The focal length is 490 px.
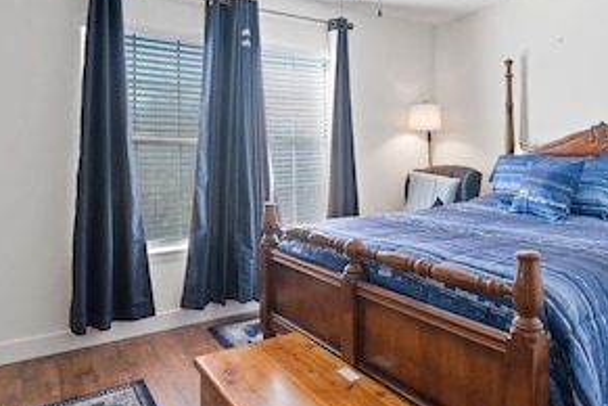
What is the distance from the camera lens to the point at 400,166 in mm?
4759

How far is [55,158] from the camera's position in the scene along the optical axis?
3.33 meters

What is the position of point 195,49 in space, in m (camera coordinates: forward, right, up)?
(3.69, -0.76, 1.16)

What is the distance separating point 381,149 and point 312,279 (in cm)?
243

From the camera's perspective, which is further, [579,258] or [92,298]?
[92,298]

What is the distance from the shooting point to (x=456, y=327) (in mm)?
1596

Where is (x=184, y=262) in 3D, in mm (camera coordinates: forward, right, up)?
(3795, -796, -390)

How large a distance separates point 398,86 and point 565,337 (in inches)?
143

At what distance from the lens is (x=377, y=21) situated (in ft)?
14.6

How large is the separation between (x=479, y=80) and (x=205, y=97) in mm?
2491

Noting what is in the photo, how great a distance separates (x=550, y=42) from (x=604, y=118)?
79cm

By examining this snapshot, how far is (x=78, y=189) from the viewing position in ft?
10.8

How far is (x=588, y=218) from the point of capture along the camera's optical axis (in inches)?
106

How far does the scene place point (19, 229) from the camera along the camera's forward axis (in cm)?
329

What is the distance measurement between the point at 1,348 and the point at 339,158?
255 centimetres

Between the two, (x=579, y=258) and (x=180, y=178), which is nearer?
(x=579, y=258)

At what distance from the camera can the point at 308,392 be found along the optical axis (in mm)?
1860

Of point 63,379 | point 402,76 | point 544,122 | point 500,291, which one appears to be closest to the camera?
point 500,291

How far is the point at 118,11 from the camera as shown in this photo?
3248 millimetres

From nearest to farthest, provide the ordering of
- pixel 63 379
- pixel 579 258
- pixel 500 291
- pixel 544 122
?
pixel 500 291, pixel 579 258, pixel 63 379, pixel 544 122

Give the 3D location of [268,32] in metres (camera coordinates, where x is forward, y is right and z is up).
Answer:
(3.95, -0.25, 1.41)

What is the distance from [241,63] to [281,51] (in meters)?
0.55

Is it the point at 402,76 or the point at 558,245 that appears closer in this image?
the point at 558,245
